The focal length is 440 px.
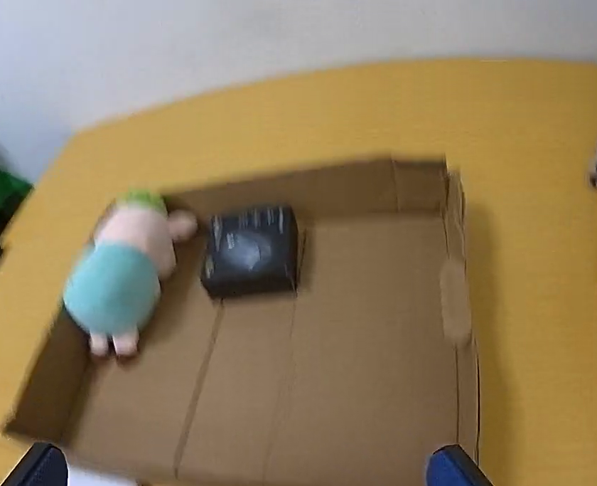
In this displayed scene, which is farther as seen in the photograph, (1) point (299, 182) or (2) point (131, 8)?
(2) point (131, 8)

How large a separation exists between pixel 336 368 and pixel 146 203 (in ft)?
0.983

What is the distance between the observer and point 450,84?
71.3 centimetres

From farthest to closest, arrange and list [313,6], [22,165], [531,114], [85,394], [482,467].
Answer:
[22,165] → [313,6] → [531,114] → [85,394] → [482,467]

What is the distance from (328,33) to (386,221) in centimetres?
47.7

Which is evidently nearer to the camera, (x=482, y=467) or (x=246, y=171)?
(x=482, y=467)

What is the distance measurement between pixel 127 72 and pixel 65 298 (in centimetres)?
64.6

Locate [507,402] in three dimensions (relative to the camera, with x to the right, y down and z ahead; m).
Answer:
(0.193, 0.134, 0.344)

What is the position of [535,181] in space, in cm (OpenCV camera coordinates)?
(31.3, -9.3, 51.6)

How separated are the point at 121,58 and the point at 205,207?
0.550 m

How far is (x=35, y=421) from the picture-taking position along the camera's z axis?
1.264ft

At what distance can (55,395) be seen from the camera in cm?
42.0

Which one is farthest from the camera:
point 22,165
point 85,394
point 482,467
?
point 22,165

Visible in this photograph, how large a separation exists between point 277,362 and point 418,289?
164mm

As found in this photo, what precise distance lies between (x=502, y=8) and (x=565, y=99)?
0.699 ft

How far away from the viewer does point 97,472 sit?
14.25 inches

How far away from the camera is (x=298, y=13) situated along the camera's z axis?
764 millimetres

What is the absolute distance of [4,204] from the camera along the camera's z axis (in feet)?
3.809

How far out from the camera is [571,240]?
17.41 inches

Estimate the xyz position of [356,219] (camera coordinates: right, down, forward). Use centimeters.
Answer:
(7.0, -2.9, 52.7)

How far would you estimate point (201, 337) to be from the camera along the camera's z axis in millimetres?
468

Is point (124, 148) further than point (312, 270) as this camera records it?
Yes

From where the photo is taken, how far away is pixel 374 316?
17.05 inches
